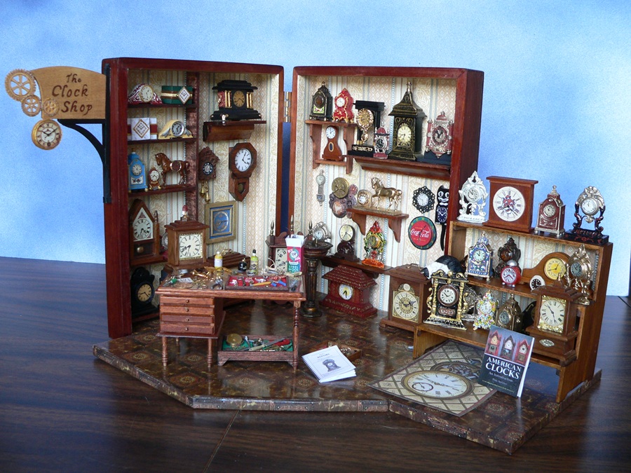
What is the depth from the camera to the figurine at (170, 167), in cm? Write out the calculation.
Edges: (156, 163), (189, 163)
Real span parallel to the image plane ≈ 3.0 cm
Span in pixels = 189 - 156 = 33 px
Focal length ≈ 660 px
Distance = focal length × real span / span in pixels = 660 × 3.0 / 33 = 60.0 cm
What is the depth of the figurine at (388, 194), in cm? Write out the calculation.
Edges: (377, 177), (377, 207)
Real span parallel to the image plane ≈ 3.0 cm
Span in pixels = 207 - 177 = 30 px
Distance = focal length × real span / span in pixels = 660 × 3.0 / 30 = 66.0 cm
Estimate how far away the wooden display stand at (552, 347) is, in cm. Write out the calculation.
Edges: (415, 328), (597, 354)
Real span parallel to the image plane ≈ 13.9 cm
Span in pixels = √((597 - 415)² + (354 - 328)²) = 184 px
Distance = focal length × real span / span in pixels = 660 × 13.9 / 184 = 49.9 cm
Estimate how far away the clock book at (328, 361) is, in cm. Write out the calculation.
Edges: (301, 357), (355, 376)
Real span parallel to the image plane ≈ 4.7 cm
Span in pixels = √((355 - 301)² + (376 - 357)²) = 57 px
Distance = focal length × real span / span in pixels = 660 × 4.7 / 57 = 54.4 cm
